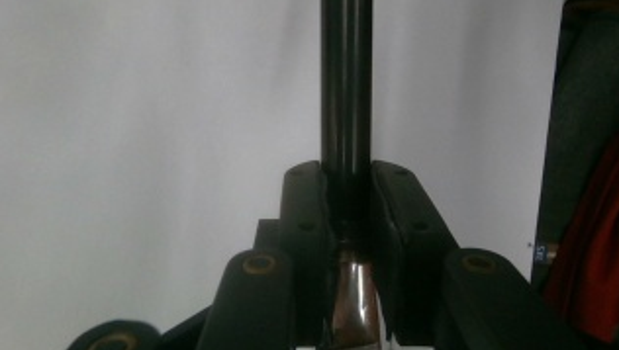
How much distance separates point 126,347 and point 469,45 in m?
0.212

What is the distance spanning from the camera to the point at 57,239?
0.592ft

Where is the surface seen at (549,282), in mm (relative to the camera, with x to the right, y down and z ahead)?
(148, 66, 262)

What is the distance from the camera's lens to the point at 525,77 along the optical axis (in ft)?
0.709

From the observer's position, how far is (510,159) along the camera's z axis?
20.7 cm

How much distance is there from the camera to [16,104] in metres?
0.188

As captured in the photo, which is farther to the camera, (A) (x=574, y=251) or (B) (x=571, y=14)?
(B) (x=571, y=14)

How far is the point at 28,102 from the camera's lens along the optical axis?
18.9cm

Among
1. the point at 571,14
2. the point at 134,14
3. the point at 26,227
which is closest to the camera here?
the point at 26,227

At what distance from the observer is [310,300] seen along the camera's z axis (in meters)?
0.075

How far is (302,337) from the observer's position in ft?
0.256

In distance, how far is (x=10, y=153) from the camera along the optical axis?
184 millimetres

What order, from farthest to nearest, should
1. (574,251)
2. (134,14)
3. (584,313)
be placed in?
(574,251)
(584,313)
(134,14)

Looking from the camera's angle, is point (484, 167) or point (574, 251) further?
point (574, 251)

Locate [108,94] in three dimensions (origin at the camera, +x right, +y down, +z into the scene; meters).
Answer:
(-0.093, -0.037, 0.194)

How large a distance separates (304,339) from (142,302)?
0.126 m

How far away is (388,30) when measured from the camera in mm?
214

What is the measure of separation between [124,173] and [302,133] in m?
0.083

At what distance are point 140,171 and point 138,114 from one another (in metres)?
0.027

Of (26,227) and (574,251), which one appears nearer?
(26,227)

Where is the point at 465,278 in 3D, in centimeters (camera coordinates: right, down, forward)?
(2.4, 1.6, 6.6)

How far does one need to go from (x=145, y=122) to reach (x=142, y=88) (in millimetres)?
16

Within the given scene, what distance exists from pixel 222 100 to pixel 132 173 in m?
0.052
